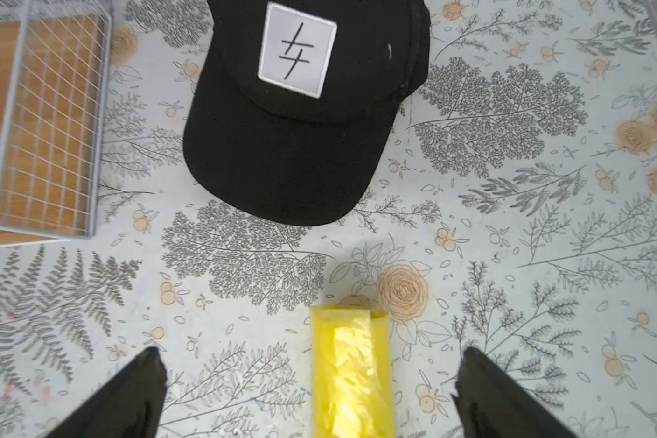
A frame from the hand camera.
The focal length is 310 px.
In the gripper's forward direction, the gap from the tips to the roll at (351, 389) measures 5 centimetres.
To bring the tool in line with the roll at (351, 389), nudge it right.
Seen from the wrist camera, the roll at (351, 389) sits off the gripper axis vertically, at 9 centimetres down.
